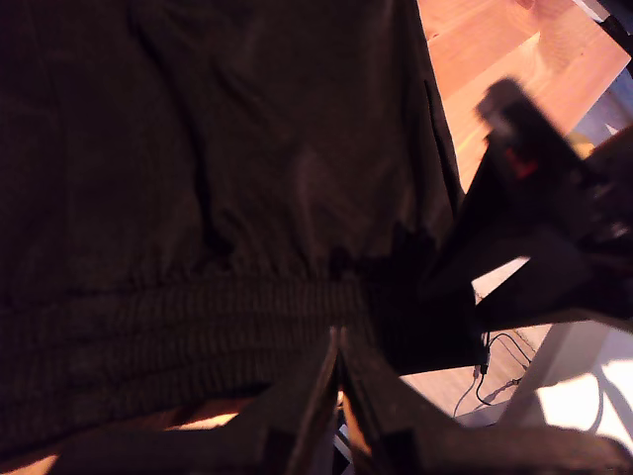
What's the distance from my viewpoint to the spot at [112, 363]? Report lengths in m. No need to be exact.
Roughly 0.17 m.
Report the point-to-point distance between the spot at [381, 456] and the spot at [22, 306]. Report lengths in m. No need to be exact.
I'd say 0.16 m.
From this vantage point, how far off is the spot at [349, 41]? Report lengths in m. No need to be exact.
Roughly 0.30 m from the viewpoint.
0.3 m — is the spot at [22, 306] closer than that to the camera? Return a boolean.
True
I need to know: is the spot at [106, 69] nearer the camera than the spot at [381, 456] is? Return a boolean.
False
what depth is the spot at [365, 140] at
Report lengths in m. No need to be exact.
Around 0.28 m.
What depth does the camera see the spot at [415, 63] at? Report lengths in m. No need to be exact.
I'd estimate 0.32 m.
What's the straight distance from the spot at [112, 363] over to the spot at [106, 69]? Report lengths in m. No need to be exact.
Best guess: 0.14 m.
